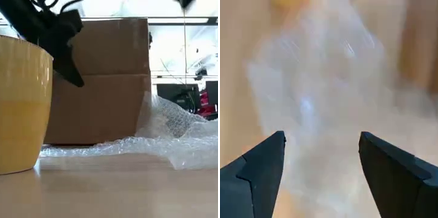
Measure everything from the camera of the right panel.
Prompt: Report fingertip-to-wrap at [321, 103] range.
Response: around 0.196 m

